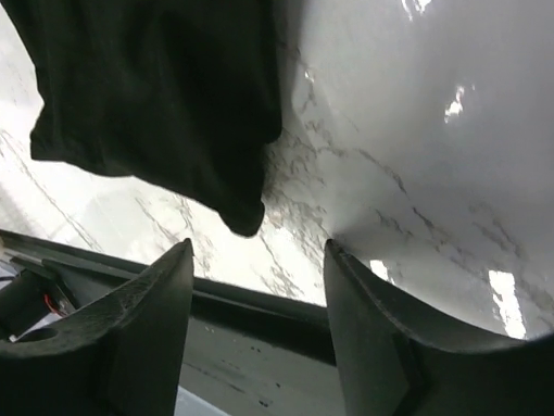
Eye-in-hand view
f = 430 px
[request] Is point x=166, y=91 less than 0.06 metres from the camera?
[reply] no
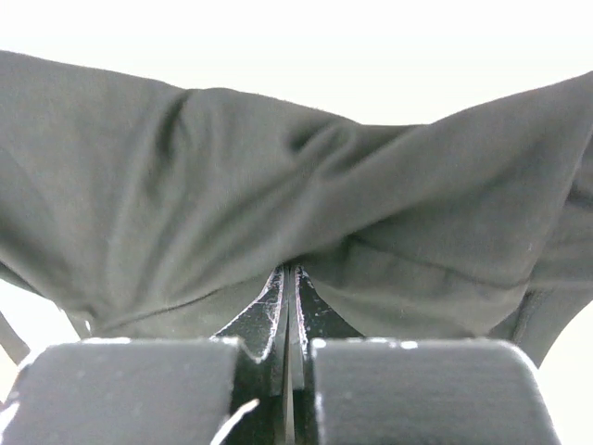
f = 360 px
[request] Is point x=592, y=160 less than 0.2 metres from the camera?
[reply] yes
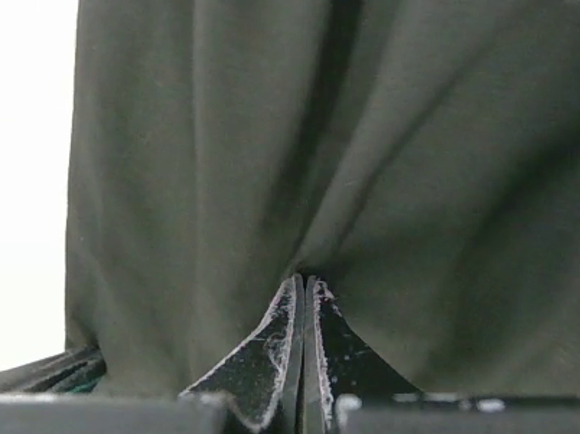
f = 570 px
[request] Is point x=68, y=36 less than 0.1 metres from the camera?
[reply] no
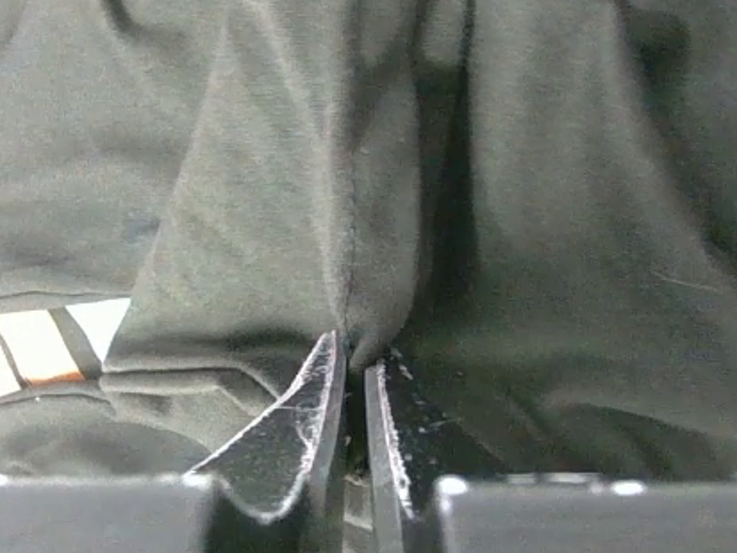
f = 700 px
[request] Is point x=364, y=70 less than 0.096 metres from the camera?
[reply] no
